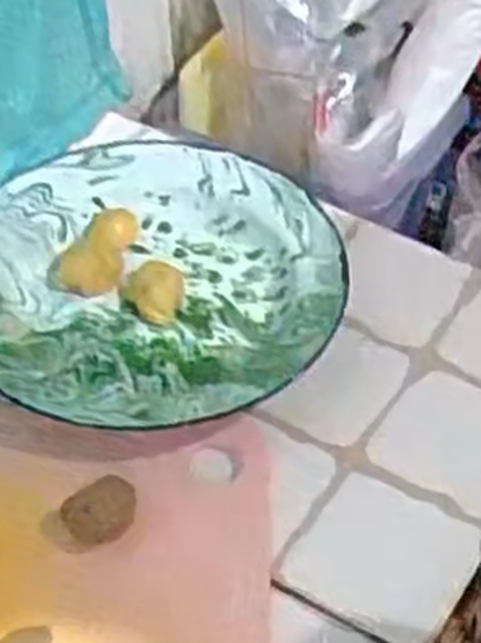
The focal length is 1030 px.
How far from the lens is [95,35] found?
2.243 feet

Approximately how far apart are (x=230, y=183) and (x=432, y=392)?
17.6 centimetres

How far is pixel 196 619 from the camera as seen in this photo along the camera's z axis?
0.460m

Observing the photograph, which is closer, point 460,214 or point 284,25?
point 284,25

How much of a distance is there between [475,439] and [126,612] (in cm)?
20.2

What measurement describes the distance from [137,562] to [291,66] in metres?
0.367

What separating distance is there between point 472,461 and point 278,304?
14.4 centimetres

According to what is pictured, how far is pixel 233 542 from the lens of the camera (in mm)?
487

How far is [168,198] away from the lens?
634mm

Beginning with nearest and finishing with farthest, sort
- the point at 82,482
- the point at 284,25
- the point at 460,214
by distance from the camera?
the point at 82,482, the point at 284,25, the point at 460,214

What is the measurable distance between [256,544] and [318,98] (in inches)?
13.31

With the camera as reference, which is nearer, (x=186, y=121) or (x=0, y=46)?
(x=0, y=46)

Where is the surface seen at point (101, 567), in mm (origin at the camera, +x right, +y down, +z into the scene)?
(-65, 114, 476)

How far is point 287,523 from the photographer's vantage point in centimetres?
49.6

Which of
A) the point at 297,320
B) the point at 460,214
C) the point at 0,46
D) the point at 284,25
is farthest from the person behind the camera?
the point at 460,214

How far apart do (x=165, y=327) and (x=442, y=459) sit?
0.552ft

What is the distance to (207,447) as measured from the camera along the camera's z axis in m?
0.523

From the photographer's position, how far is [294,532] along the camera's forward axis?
0.494 meters

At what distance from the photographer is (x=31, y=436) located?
1.725 feet

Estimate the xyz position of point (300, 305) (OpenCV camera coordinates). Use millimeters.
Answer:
(33, -7, 571)

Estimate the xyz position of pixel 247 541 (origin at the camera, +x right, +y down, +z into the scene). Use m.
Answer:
(0.003, 0.105, 0.487)

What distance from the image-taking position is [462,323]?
0.587 meters

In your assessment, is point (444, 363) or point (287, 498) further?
point (444, 363)
